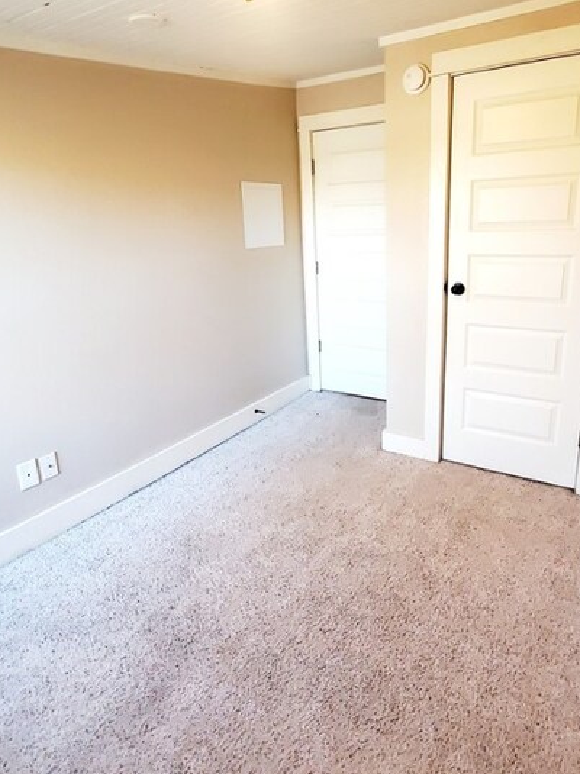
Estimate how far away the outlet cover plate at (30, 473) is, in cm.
220.9
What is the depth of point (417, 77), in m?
2.35
